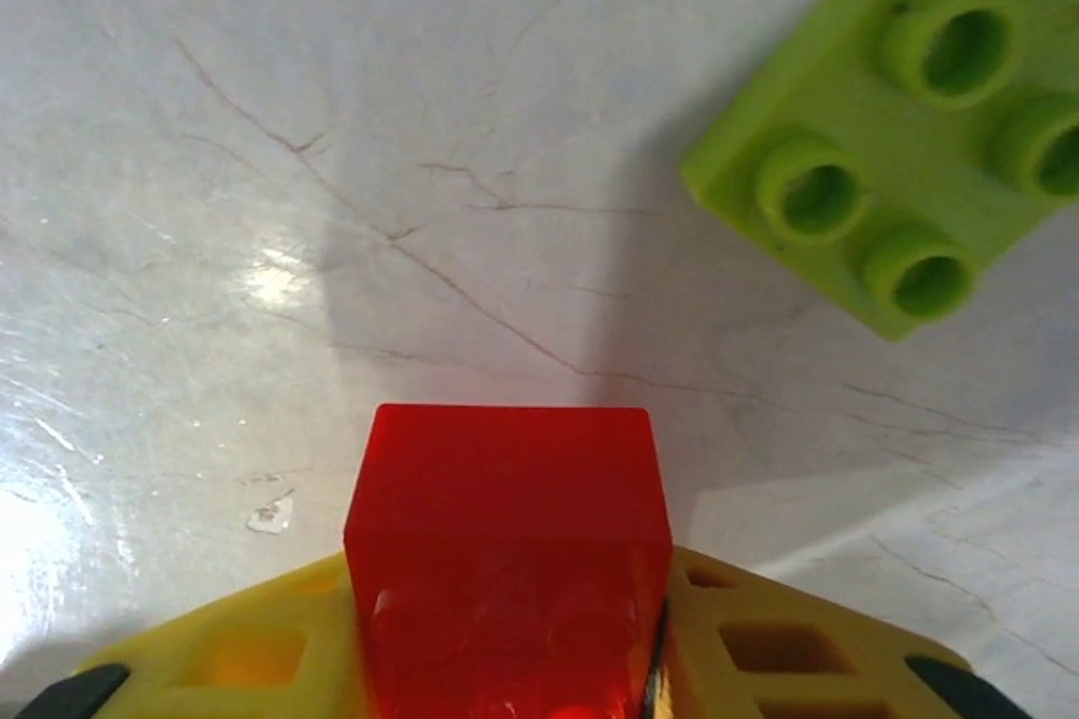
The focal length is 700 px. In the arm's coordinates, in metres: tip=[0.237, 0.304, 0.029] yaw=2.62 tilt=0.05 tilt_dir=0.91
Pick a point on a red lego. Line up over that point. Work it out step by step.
Red lego: pixel (506, 536)
Where the gripper would land: (512, 588)
Offset right in the picture ≈ -0.001 m
Offset up in the picture ≈ 0.025 m
Picture right, in the arm's axes = (cos(yaw), sin(yaw)) = (cos(2.62), sin(2.62)) = (-0.867, 0.498)
Picture up, in the arm's axes = (-sin(yaw), cos(yaw)) = (-0.498, -0.867)
Move = offset right × picture right + offset up × picture up = -0.001 × (-0.867, 0.498) + 0.025 × (-0.498, -0.867) = (-0.012, -0.022) m
New position = tip + move = (0.237, 0.304) + (-0.012, -0.022) = (0.225, 0.282) m
Length of the move = √((-0.012)² + (-0.022)²) = 0.025 m
Lined up already (within 0.02 m)? 0.025 ≥ 0.02, so no
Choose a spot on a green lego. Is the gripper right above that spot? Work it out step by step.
Green lego: pixel (903, 139)
Where the gripper would land: (512, 588)
Offset right in the picture ≈ 0.038 m
Offset up in the picture ≈ 0.059 m
Picture right, in the arm's axes = (cos(yaw), sin(yaw)) = (cos(2.62), sin(2.62)) = (-0.867, 0.498)
Picture up, in the arm's axes = (-sin(yaw), cos(yaw)) = (-0.498, -0.867)
Move = offset right × picture right + offset up × picture up = 0.038 × (-0.867, 0.498) + 0.059 × (-0.498, -0.867) = (-0.062, -0.032) m
New position = tip + move = (0.237, 0.304) + (-0.062, -0.032) = (0.175, 0.272) m
Length of the move = √((-0.062)² + (-0.032)²) = 0.070 m
Lined up (within 0.02 m)? 0.070 ≥ 0.02, so no
